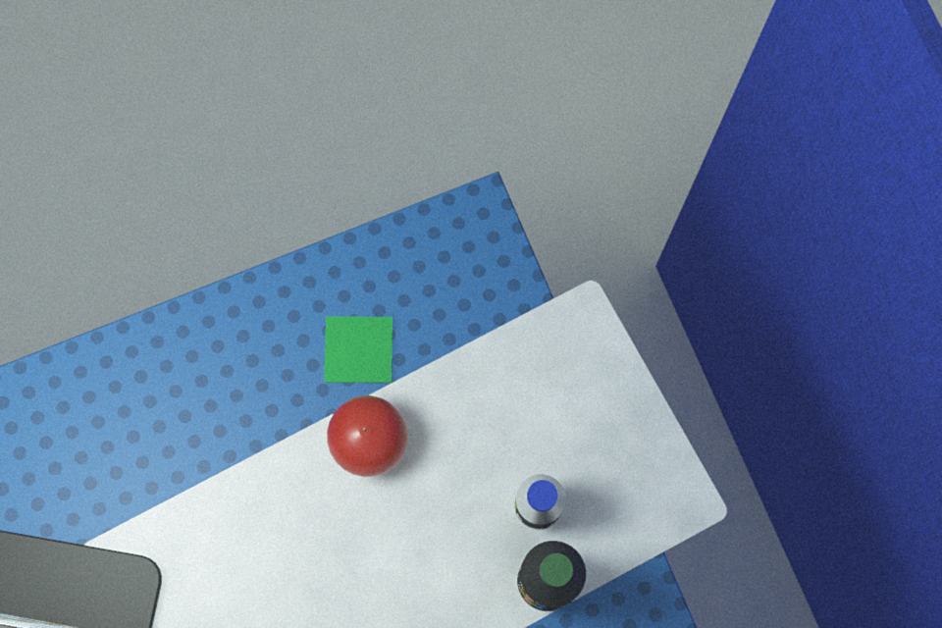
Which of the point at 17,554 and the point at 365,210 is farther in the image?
the point at 365,210

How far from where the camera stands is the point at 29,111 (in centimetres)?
263.3

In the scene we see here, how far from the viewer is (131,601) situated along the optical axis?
1567 mm

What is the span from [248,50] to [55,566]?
1.301 m

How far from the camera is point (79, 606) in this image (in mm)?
1565

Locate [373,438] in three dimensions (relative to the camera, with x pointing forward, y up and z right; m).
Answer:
(1.538, -0.125, -0.098)

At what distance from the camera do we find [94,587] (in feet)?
5.151

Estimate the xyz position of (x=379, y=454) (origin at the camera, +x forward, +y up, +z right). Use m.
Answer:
(1.541, -0.142, -0.093)

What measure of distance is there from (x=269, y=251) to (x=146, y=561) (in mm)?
1063

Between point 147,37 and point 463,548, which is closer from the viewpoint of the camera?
point 463,548

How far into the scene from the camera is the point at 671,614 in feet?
5.161

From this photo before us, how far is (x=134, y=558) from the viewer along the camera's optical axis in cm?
157.6

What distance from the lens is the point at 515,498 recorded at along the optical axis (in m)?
1.555

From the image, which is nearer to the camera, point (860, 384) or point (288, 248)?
point (860, 384)

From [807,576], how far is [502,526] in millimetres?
942

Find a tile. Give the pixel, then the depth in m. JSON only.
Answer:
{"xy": [358, 349], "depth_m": 1.633}

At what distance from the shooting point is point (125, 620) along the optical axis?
1.562 m

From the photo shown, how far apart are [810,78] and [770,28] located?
8.6 centimetres
